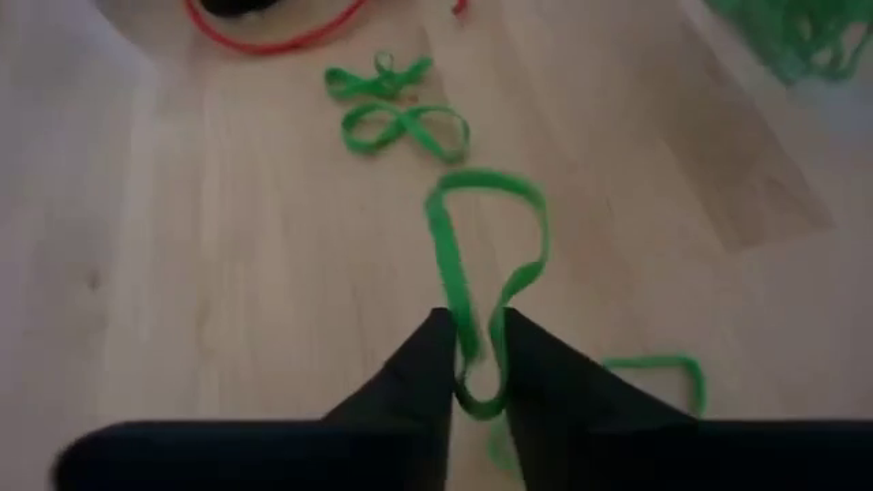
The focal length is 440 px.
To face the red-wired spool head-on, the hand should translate 8.2 centimetres left and 8.4 centimetres up.
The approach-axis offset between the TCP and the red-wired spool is 17.9 centimetres.
